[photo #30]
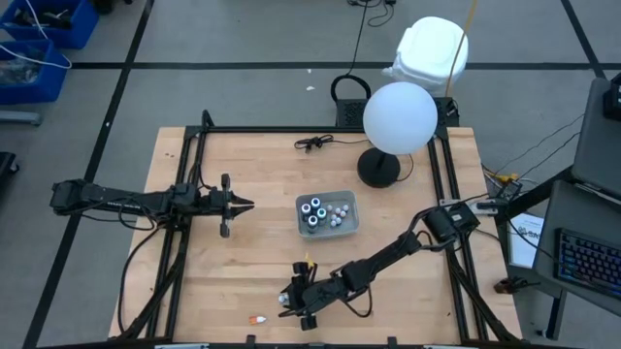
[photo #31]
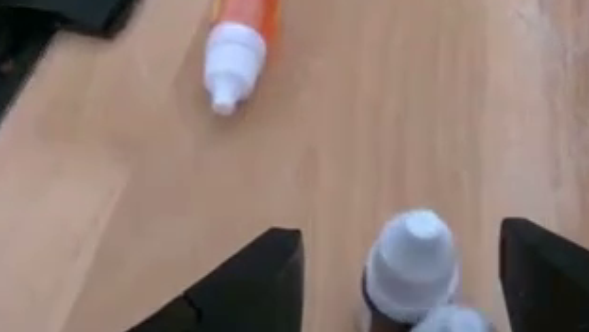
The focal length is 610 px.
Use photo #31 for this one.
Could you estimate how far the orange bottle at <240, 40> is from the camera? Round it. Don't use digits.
Seventeen centimetres

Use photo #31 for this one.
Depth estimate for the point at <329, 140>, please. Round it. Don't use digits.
Seventeen centimetres

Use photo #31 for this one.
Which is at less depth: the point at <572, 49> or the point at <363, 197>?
The point at <363, 197>

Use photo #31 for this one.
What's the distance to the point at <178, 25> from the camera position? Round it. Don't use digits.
Twenty centimetres

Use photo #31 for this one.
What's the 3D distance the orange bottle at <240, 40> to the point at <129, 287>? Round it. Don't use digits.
Seven centimetres

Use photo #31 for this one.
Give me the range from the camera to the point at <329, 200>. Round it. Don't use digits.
Sixteen centimetres

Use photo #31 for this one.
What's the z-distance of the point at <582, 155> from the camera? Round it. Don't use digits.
Sixteen centimetres

